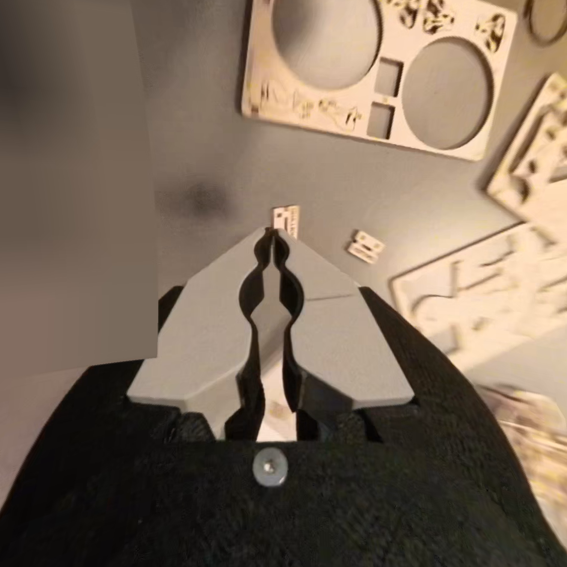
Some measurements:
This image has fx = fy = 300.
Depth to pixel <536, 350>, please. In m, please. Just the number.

0.264

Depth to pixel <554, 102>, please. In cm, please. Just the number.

20.6

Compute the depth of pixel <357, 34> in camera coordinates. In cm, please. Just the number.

16.7

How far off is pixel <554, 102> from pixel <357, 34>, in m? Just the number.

0.151

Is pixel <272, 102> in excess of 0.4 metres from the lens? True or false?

False

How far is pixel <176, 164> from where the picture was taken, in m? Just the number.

0.165

